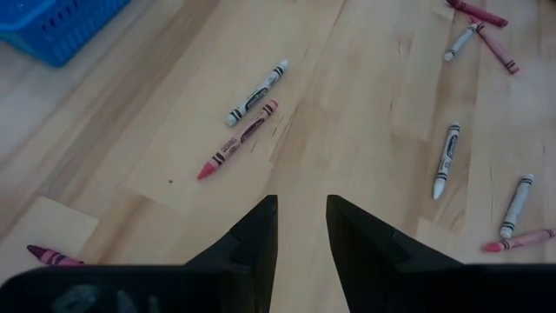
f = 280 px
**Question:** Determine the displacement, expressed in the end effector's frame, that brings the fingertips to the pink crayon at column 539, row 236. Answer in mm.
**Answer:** right: 246 mm, down: 110 mm, forward: 137 mm

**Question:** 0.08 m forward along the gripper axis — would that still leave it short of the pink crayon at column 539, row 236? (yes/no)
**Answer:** yes

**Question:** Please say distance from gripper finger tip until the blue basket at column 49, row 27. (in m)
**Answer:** about 0.202 m

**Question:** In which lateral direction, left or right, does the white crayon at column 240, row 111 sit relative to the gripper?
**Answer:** left

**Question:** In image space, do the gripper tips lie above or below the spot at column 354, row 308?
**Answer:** above

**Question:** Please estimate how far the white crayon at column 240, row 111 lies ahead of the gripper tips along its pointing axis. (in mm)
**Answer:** about 136 mm

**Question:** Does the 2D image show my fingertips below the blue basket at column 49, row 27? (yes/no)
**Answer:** yes

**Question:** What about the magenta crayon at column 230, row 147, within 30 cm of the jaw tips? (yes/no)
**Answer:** yes

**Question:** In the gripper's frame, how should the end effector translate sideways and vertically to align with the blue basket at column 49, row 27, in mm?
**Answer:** left: 159 mm, up: 74 mm

